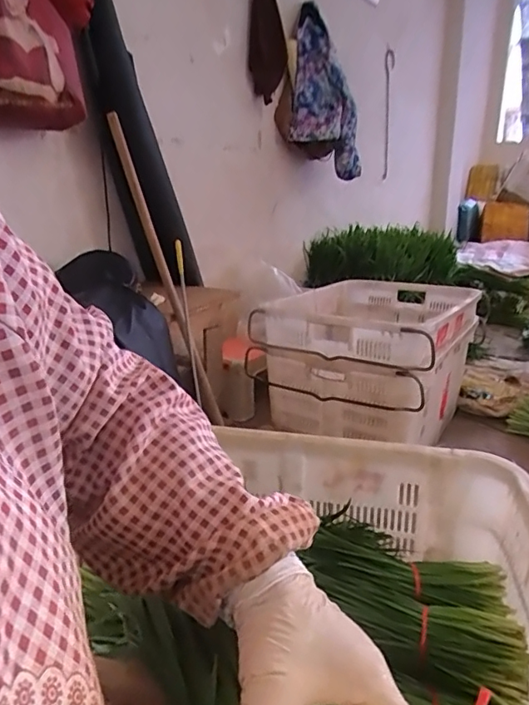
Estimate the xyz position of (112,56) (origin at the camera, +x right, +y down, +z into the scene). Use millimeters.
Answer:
(-366, -712, 1229)

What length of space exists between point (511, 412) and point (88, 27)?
1.67 metres

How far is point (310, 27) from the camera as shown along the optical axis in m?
1.80

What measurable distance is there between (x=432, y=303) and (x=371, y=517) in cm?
117.0

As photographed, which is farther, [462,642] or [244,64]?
[244,64]

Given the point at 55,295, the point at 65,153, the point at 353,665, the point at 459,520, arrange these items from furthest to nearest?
the point at 65,153 → the point at 459,520 → the point at 55,295 → the point at 353,665

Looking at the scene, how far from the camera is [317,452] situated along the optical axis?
0.82 meters

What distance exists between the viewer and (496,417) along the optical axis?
5.818 ft

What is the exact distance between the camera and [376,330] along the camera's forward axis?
1.21 meters

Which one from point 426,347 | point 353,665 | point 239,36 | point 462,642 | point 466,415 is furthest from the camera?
point 466,415

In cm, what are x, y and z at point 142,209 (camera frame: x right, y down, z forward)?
(-26.0, -30.4, 108.9)

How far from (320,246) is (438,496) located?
1839 millimetres

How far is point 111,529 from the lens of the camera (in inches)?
12.13

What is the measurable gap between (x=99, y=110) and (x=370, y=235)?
5.489ft

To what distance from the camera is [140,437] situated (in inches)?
12.26

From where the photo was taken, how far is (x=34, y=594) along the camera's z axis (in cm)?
17.8

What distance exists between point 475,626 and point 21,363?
634 millimetres

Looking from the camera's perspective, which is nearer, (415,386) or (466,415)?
(415,386)

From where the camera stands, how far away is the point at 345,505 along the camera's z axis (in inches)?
33.12

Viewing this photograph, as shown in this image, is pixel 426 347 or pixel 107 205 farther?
pixel 107 205

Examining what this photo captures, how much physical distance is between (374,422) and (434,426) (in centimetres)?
29.4

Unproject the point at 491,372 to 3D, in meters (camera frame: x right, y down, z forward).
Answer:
(1.029, 0.092, 2.309)

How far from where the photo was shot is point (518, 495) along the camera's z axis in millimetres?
703
